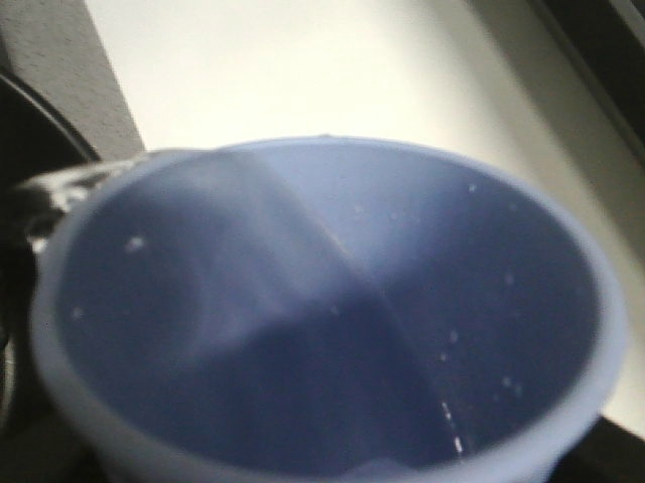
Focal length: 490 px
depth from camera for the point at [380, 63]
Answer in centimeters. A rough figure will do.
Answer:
35 centimeters.
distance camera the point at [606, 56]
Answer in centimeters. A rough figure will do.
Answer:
23 centimeters.
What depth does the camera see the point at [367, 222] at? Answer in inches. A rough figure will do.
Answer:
6 inches.
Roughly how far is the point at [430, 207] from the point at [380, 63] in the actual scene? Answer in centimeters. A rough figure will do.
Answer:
24 centimeters.
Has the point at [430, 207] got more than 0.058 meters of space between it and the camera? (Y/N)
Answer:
Y.
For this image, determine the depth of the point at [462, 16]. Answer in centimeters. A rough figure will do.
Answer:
32 centimeters.
